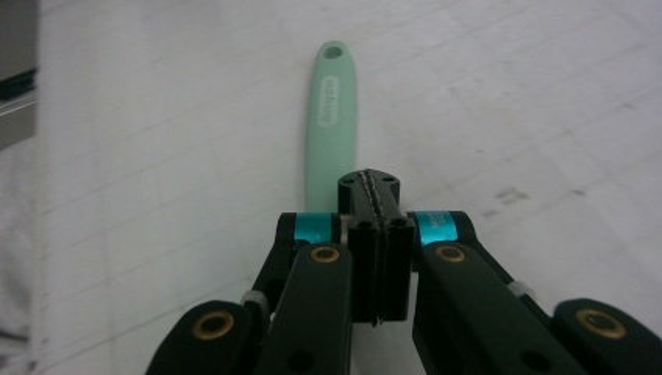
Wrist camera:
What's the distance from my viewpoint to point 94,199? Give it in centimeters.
13.2 centimeters.
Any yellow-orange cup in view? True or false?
False.
